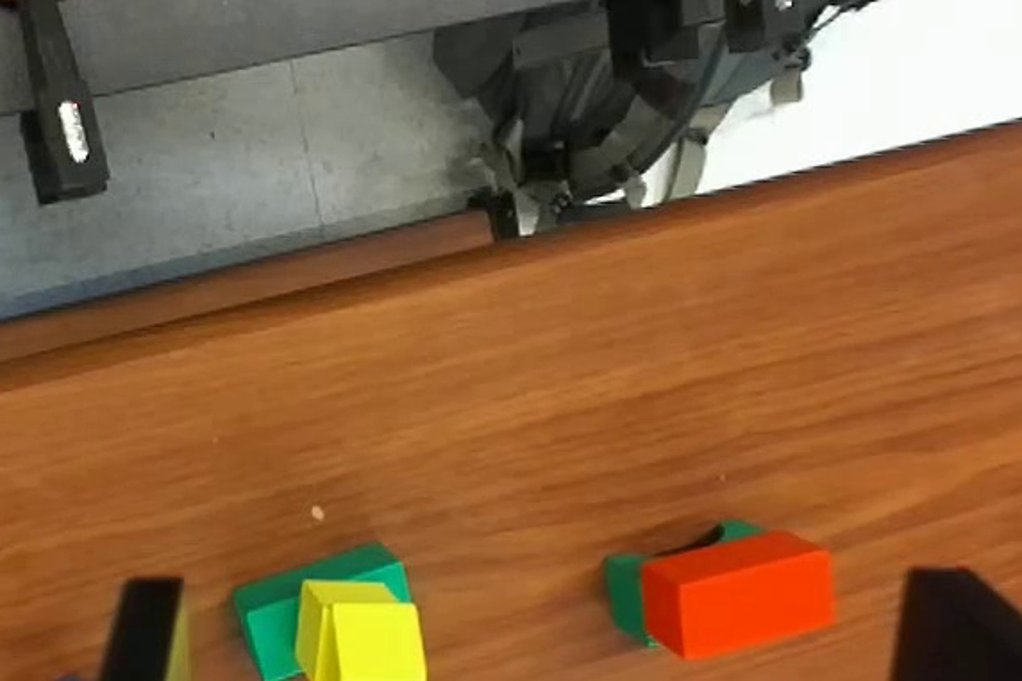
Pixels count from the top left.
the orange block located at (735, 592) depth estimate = 49.0 centimetres
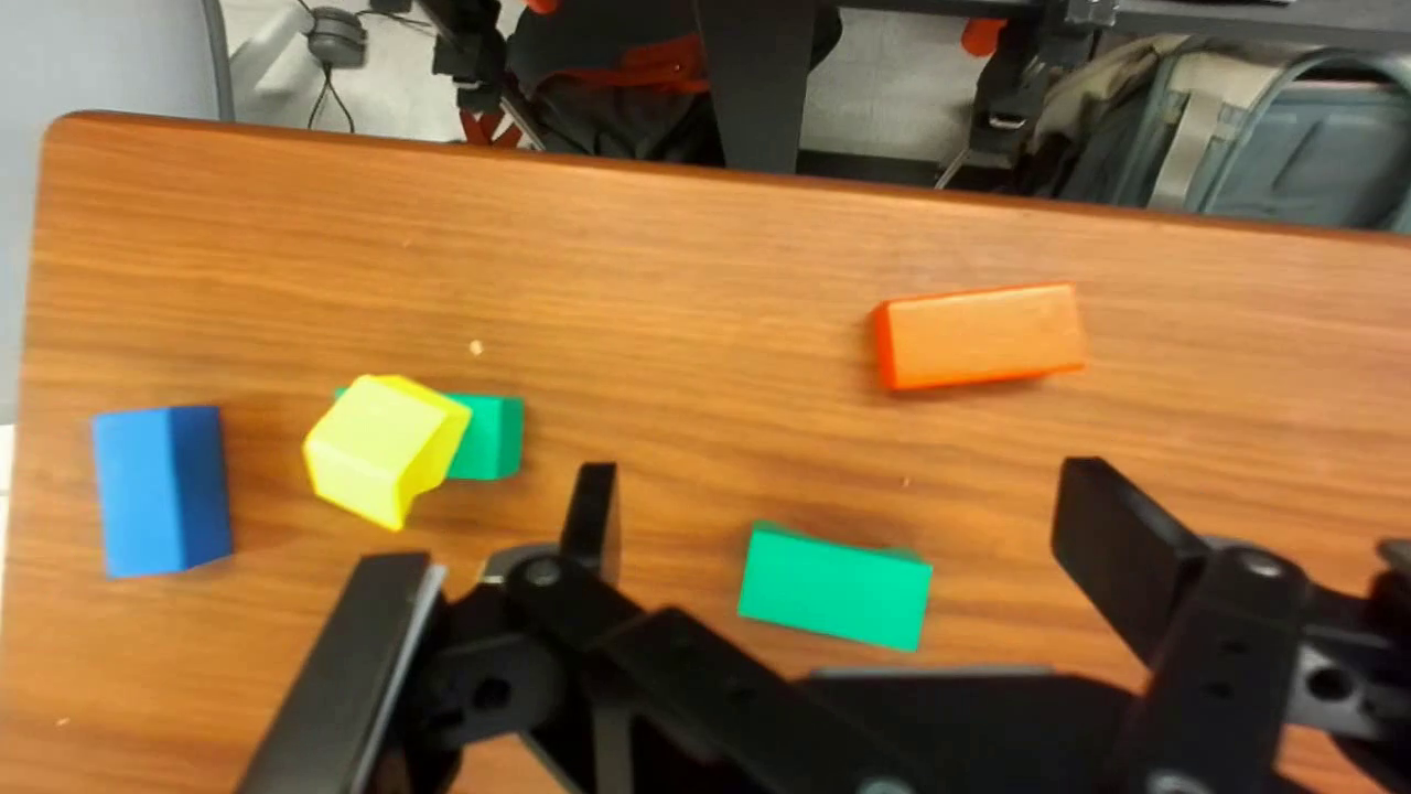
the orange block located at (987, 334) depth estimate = 28.4 centimetres
